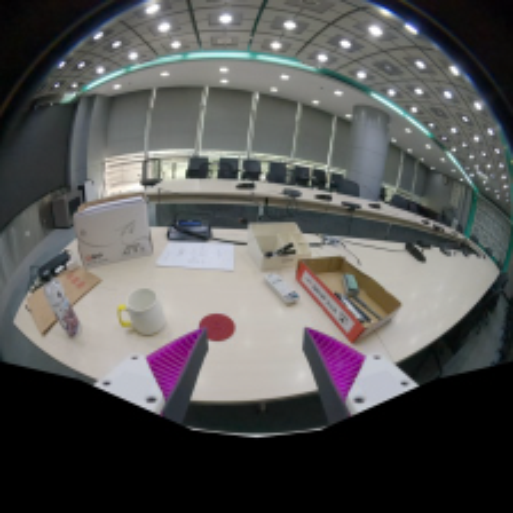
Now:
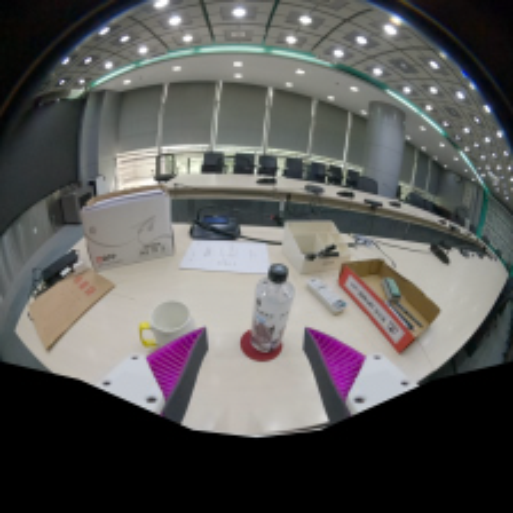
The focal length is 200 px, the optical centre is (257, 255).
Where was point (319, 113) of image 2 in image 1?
[303, 117]
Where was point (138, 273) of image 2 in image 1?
[121, 270]
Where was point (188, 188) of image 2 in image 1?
[170, 193]
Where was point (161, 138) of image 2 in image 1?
[148, 143]
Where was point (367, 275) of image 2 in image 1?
[326, 272]
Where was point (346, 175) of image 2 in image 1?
[330, 179]
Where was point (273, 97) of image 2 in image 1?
[258, 101]
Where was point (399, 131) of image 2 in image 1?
[383, 134]
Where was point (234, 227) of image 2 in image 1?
[206, 230]
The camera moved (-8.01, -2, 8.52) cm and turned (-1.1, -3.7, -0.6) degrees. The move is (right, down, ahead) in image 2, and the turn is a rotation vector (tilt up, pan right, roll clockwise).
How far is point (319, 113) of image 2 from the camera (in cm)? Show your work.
Same point in image 1: (303, 117)
Lens distortion: too large to triangulate
Depth by eye ≈ 456.2 cm
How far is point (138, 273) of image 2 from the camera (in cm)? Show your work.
Same point in image 1: (121, 270)
Lens distortion: too large to triangulate
Depth by eye ≈ 55.4 cm
